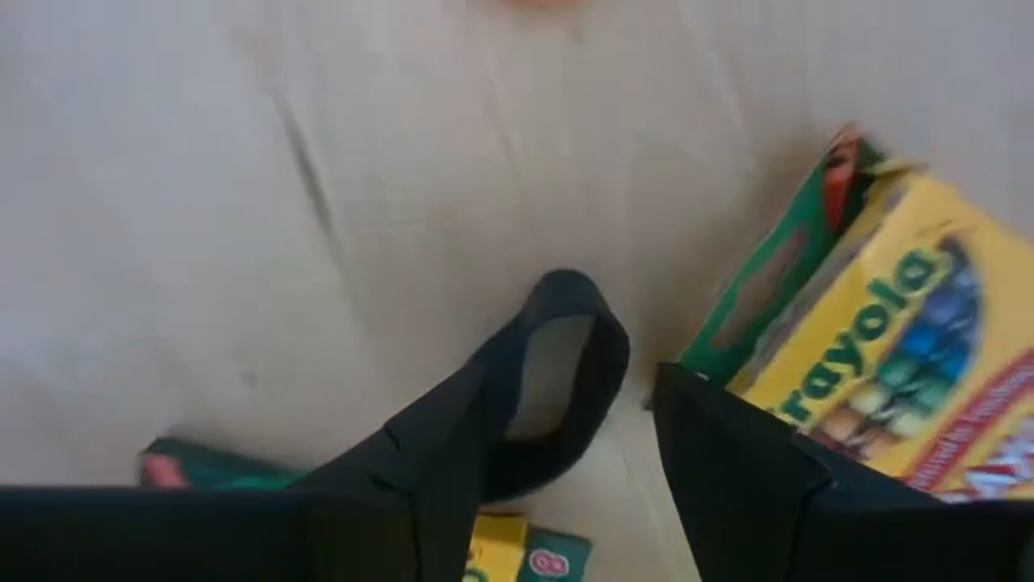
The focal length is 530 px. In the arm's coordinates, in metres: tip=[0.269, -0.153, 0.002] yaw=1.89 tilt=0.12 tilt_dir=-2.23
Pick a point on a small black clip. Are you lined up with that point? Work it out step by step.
Small black clip: at (550, 380)
Going straight down, the gripper lands at: (569, 371)
Offset right in the image: about -0.005 m
Offset up in the image: about -0.003 m
Image right, in the arm's axes = (cos(yaw), sin(yaw)) = (cos(1.89), sin(1.89)) = (-0.314, 0.949)
Image up, in the arm's axes = (-sin(yaw), cos(yaw)) = (-0.949, -0.314)
Move = offset right * image right + offset up * image up = -0.005 * (-0.314, 0.949) + (-0.003) * (-0.949, -0.314) = (0.004, -0.004) m
Target = tip + move = (0.269, -0.153) + (0.004, -0.004) = (0.273, -0.157) m
Length of the move = sqrt(0.004^2 + (-0.004)^2) = 0.006 m
Lined up (within 0.02 m)? 0.006 < 0.02, so yes
